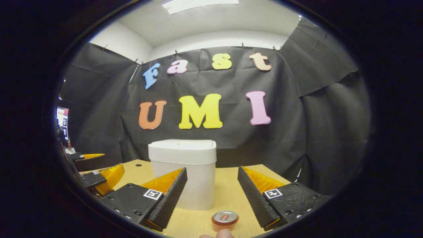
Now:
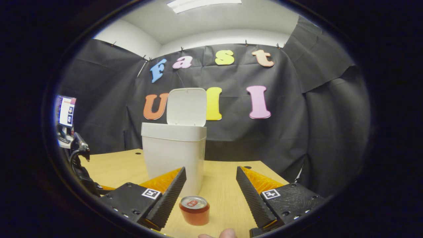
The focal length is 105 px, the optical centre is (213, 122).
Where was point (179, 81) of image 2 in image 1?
[175, 88]
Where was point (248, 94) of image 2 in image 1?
[247, 100]
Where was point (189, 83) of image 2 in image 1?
[186, 89]
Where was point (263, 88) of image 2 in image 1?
[263, 93]
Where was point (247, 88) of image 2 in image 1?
[246, 94]
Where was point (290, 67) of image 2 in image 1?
[288, 71]
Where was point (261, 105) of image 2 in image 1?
[261, 111]
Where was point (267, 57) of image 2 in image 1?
[264, 60]
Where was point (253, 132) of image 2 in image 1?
[254, 137]
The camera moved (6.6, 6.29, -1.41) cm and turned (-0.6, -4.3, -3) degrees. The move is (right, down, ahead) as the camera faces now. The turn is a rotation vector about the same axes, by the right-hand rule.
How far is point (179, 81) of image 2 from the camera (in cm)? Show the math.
In image 1: (175, 88)
Lens distortion: too large to triangulate
Depth ≈ 93.4 cm
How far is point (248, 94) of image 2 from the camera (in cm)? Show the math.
In image 1: (247, 100)
Lens distortion: too large to triangulate
Depth ≈ 79.0 cm
